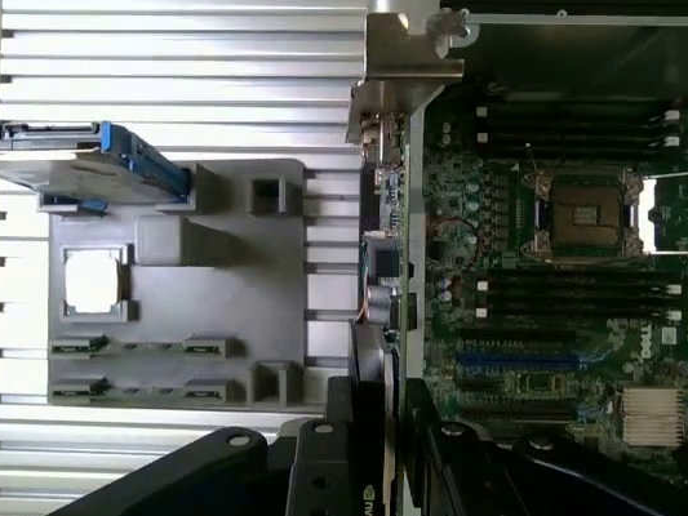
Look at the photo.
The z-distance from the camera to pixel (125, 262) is 41.8cm.
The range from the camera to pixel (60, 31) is 43.9cm.
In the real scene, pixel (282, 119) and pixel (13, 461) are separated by 37.7cm, point to point.
